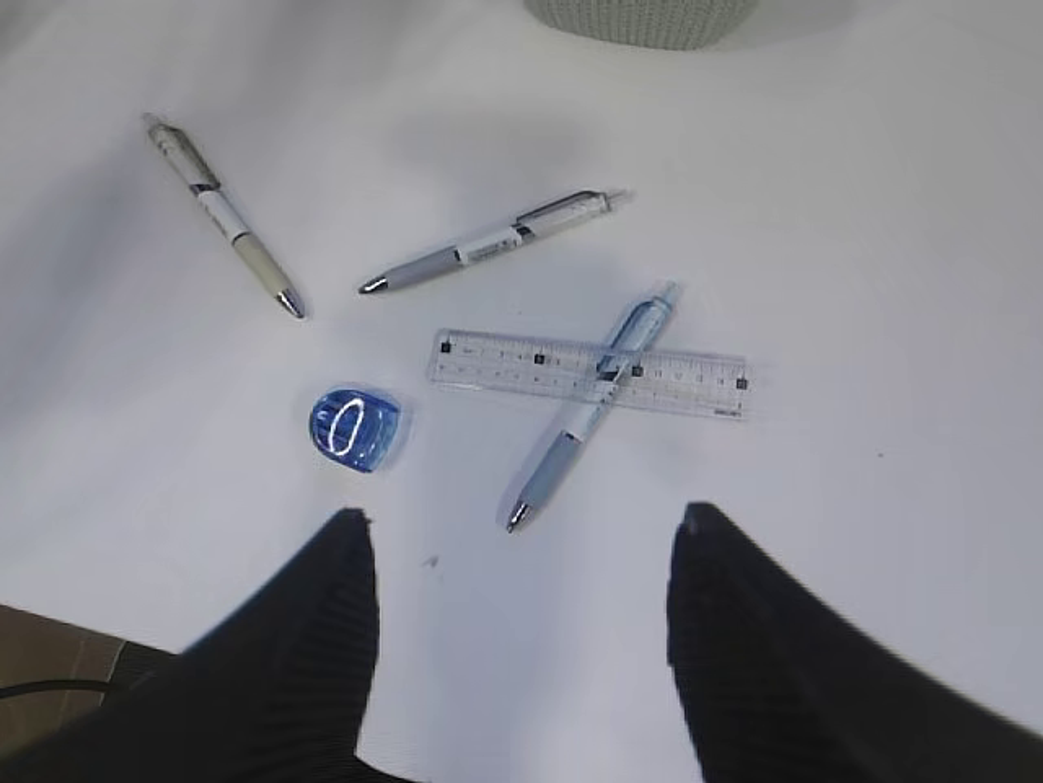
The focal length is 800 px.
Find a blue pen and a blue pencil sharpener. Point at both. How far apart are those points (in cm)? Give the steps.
Blue pen: at (590, 410), depth ~ 39.3 cm
Blue pencil sharpener: at (354, 428), depth ~ 39.1 cm
Gap in the image plane ~ 11.6 cm
Depth gap = 39.3 - 39.1 = 0.2 cm
Distance = sqrt(gap in the image plane**2 + depth gap**2) = sqrt(11.6**2 + 0.2**2) = 11.6 cm
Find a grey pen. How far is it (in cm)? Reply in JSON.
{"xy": [491, 243], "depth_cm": 41.3}
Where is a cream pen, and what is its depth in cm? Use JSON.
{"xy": [220, 214], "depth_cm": 42.8}
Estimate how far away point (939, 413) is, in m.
0.39
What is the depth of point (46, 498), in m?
0.42
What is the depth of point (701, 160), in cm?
42.3
